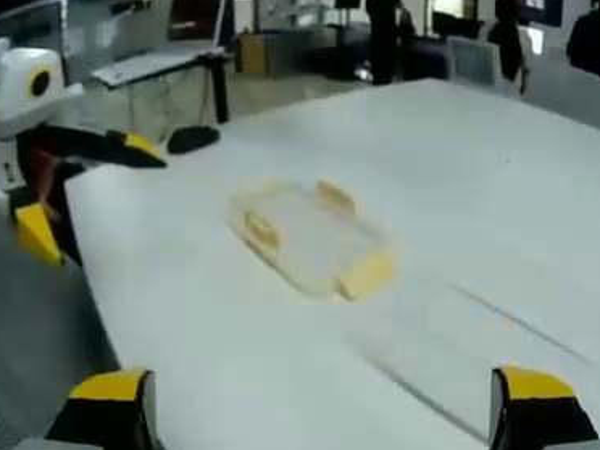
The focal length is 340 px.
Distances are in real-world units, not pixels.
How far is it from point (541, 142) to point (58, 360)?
0.855m

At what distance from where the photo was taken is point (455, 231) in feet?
1.127

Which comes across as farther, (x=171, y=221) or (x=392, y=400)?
(x=171, y=221)

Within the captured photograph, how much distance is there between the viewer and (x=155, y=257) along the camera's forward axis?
1.080ft

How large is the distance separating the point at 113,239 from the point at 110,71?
540mm

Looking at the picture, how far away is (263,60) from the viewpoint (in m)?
4.639

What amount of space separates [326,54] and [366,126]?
15.687 ft

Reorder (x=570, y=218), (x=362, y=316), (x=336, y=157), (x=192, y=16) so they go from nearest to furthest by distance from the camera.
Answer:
(x=362, y=316), (x=570, y=218), (x=336, y=157), (x=192, y=16)

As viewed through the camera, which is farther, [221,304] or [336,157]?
[336,157]

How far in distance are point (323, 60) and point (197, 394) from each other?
533.1cm

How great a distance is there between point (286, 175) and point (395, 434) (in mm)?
363

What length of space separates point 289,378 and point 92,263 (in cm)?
24.8

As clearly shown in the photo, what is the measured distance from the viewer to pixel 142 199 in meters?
0.433

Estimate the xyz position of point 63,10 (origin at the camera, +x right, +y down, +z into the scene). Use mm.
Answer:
(-3822, -3307, 3616)

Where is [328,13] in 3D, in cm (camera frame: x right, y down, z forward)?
(41.4, -338.6, 471.2)

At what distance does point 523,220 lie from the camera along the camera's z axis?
35.1cm

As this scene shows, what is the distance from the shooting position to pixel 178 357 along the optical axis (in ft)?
0.756

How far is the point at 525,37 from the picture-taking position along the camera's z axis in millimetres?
1692

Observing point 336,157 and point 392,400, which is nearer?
point 392,400

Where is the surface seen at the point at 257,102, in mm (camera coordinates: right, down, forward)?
(-481, -1343, 3567)

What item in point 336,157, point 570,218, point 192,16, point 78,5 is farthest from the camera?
point 78,5

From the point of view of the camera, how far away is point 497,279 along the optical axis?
0.908ft

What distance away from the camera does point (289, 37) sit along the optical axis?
4.597 m
